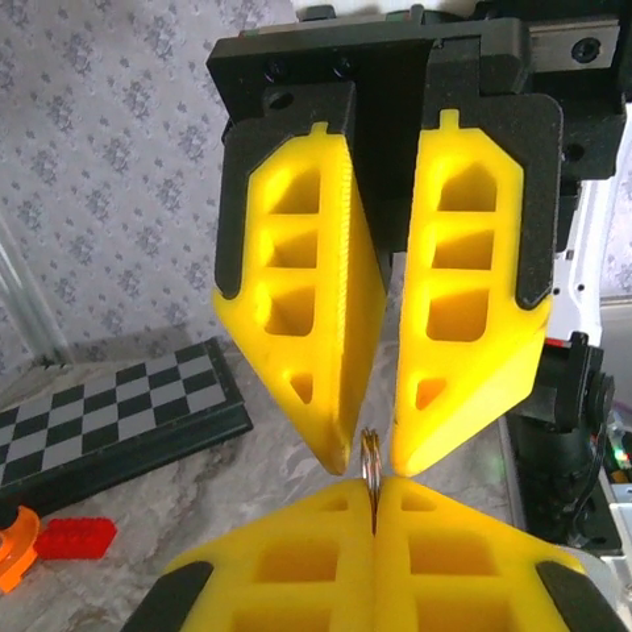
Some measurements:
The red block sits 19 inches from the camera.
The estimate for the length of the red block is 3 inches.
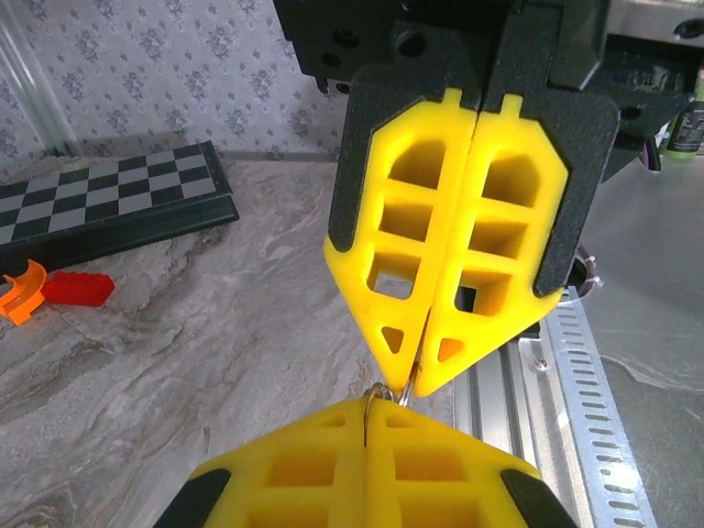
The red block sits 18 inches from the camera.
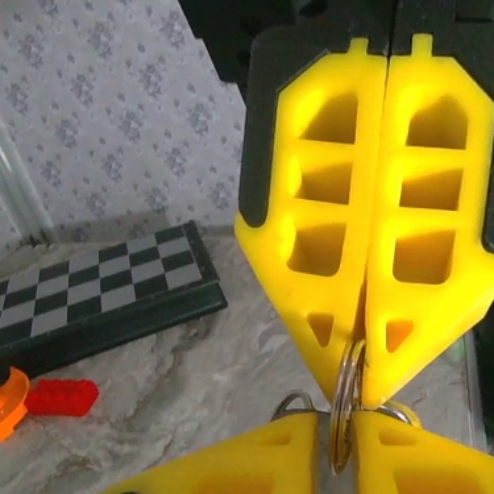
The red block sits 20 inches from the camera.
